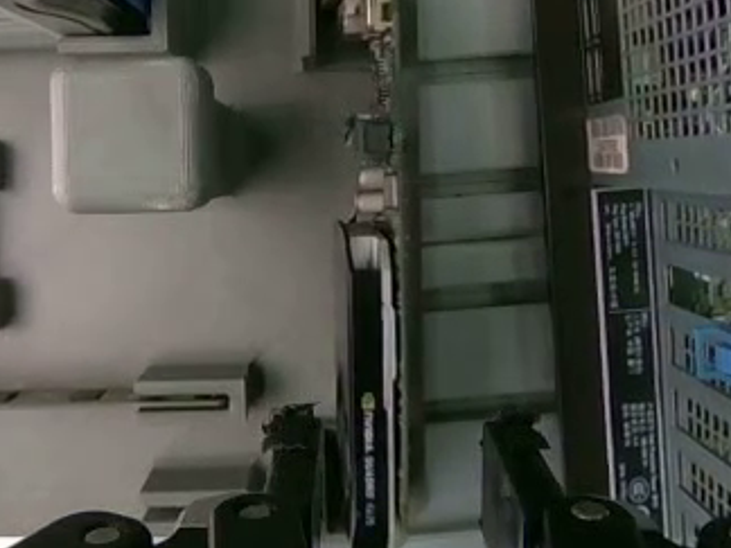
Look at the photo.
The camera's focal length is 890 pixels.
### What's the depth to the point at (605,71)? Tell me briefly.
About 0.268m from the camera.

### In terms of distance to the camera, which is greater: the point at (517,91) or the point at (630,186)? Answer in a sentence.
The point at (517,91) is the more distant one.

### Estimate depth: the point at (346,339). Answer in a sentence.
The point at (346,339) sits about 0.235m away.

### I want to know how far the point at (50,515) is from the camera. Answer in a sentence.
It's 0.313m away.

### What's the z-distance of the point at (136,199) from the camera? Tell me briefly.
0.164m or so.

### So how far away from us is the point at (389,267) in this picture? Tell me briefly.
Estimated at 0.233m.

